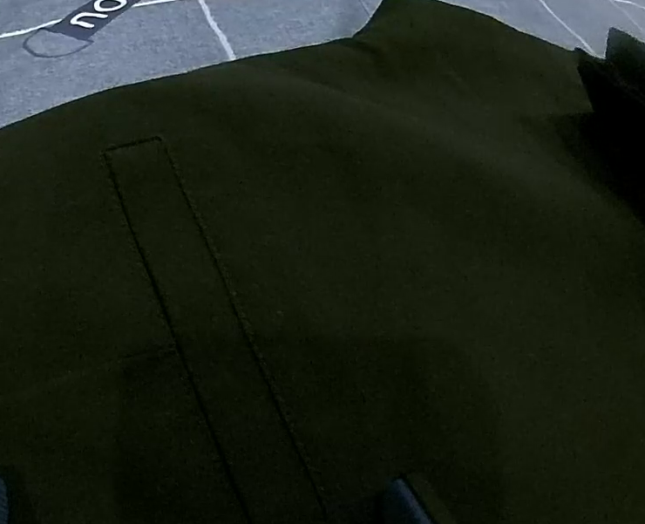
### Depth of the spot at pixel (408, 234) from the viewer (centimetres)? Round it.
16 cm.

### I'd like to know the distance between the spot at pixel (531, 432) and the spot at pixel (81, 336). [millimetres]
119 mm.

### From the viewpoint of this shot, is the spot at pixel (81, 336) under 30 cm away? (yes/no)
Yes.

